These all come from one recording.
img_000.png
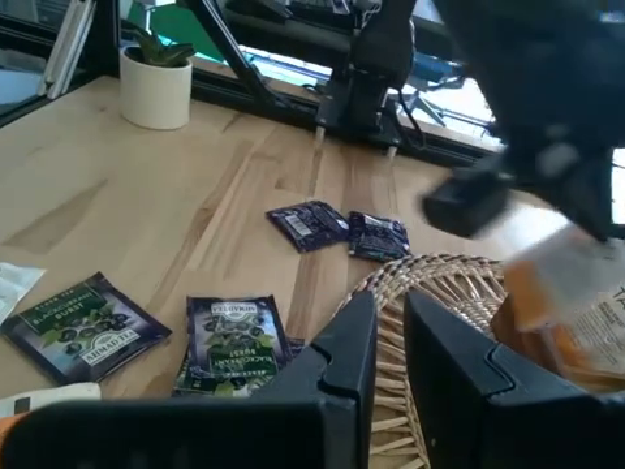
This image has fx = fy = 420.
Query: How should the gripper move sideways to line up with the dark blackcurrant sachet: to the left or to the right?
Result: left
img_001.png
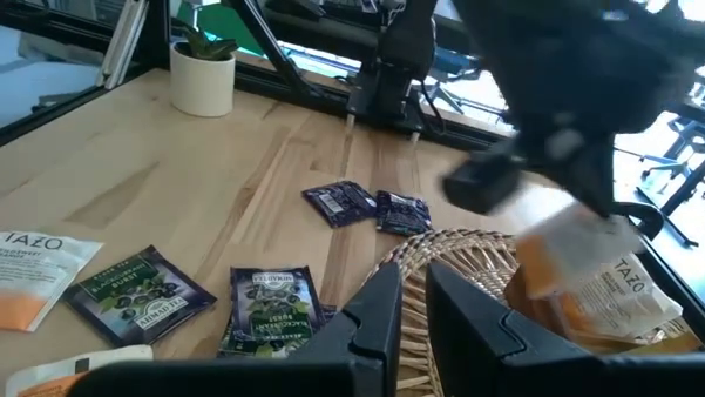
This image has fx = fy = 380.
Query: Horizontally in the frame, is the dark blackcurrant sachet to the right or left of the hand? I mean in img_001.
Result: left
